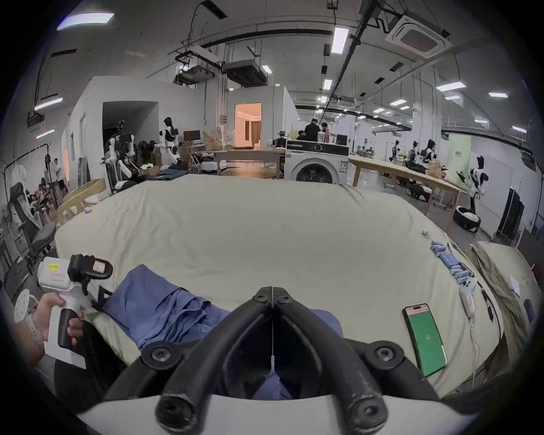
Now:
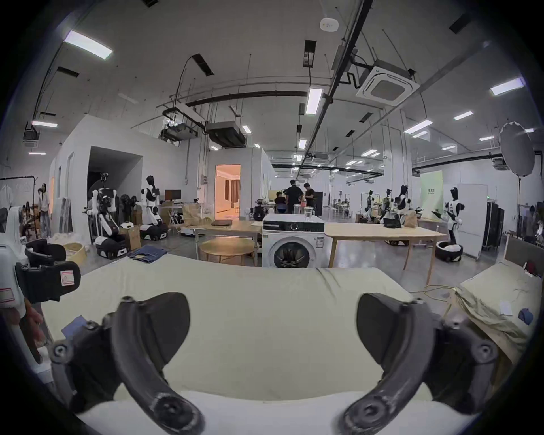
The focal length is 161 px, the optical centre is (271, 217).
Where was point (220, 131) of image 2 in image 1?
[238, 69]
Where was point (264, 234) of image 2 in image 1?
[287, 154]
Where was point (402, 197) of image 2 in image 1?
[428, 151]
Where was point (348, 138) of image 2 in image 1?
[376, 85]
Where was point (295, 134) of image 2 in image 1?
[319, 76]
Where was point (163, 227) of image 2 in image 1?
[183, 166]
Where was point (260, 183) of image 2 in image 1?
[282, 121]
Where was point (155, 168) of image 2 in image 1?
[172, 112]
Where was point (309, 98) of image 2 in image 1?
[334, 37]
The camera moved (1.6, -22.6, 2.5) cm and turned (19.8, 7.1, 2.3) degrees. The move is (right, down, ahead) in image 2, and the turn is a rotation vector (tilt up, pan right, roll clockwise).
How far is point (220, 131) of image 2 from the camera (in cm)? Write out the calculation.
In image 1: (238, 69)
Lens distortion: too large to triangulate
Depth ≈ 483.1 cm
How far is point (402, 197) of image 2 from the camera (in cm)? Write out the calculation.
In image 1: (428, 151)
Lens distortion: too large to triangulate
Depth ≈ 314.2 cm
